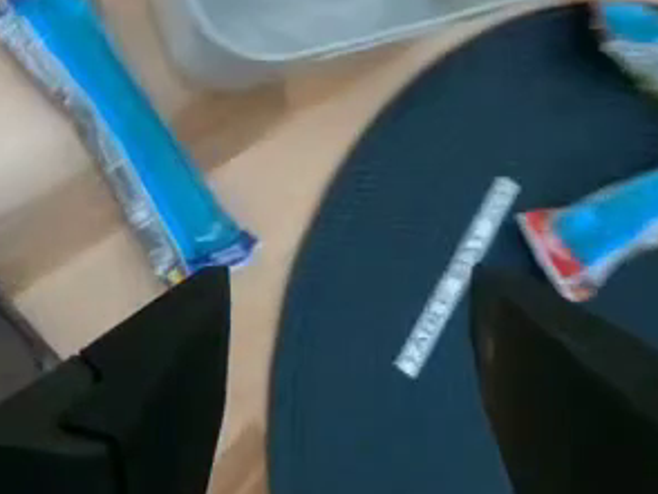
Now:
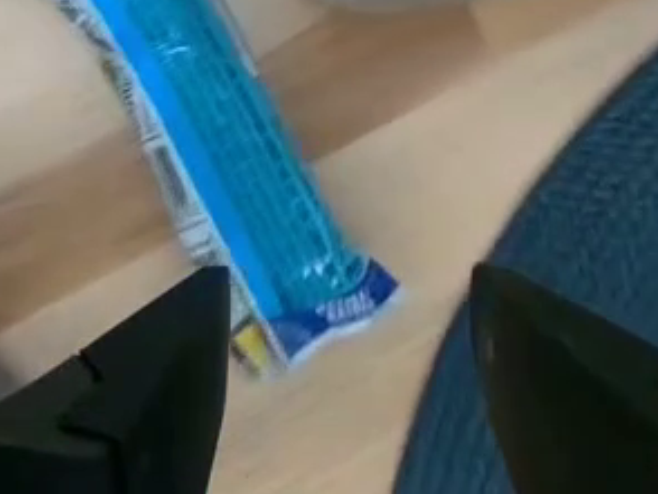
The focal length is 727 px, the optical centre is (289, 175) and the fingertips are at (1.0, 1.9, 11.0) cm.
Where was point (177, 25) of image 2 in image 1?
[124, 101]
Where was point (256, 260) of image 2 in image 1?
[179, 226]
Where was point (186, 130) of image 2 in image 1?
[135, 155]
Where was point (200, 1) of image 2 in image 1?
[135, 87]
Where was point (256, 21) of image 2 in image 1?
[162, 99]
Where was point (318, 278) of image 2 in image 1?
[213, 238]
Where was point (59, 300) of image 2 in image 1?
[54, 272]
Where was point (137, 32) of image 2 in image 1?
[102, 105]
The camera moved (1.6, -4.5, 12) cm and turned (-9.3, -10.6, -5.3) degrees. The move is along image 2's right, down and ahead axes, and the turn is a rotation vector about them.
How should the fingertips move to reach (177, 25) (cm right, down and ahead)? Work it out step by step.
Same point in image 1: (124, 101)
Lens distortion: small
Corrected for the turn = (124, 101) rotated by (9.3, 10.6, 5.3) degrees = (271, -27)
Disparity in x = 271 - 177 = 94 px
Pixels from centre = 271 - 289 = -18 px
Depth = (focal length * move right - pixels from centre * move ahead) / disparity = (727 * 1.6 - (-18) * 12) / 94 = (1163.2 - (-216)) / 94 = 1379.2 / 94 = 14.7 cm
Right of the camera = (x - centre x) * depth / focal length = (177 - 289) * 14.7 / 727 = -2.3 cm
Down from the camera = (y - centre y) * depth / focal length = (25 - 175) * 14.7 / 727 = -3.0 cm
From the fingertips = (right, down, depth) - fingertips = (-2.3, -3.0, 14.7) - (1.0, 1.9, 11.0) = (-3.3, -4.9, 3.7) cm
Is that point where the fingertips would close? no
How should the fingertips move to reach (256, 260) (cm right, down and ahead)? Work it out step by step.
Same point in image 1: (179, 226)
Lens distortion: small
Corrected for the turn = (179, 226) rotated by (9.3, 10.6, 5.3) degrees = (316, 104)
Disparity in y = 104 - 260 = -156 px
Pixels from centre = 104 - 175 = -71 px
Depth = (focal length * move down - pixels from centre * move ahead) / disparity = (727 * (-4.5) - (-71) * 12) / (-156) = (-3271.5 - (-852)) / (-156) = -2419.5 / (-156) = 15.5 cm
Right of the camera = (x - centre x) * depth / focal length = (256 - 289) * 15.5 / 727 = -0.7 cm
Down from the camera = (y - centre y) * depth / focal length = (260 - 175) * 15.5 / 727 = 1.8 cm
From the fingertips = (right, down, depth) - fingertips = (-0.7, 1.8, 15.5) - (1.0, 1.9, 11.0) = (-1.7, -0.1, 4.5) cm
Is that point where the fingertips would close? no
